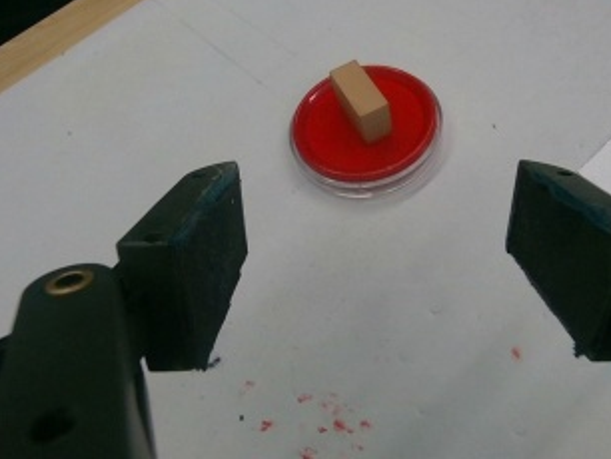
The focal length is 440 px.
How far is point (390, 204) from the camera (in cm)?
21.7
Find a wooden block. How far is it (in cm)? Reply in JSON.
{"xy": [362, 100], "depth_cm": 20.2}
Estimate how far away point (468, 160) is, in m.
0.221
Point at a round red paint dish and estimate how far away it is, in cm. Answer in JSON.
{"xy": [360, 168], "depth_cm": 21.2}
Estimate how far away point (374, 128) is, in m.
0.208
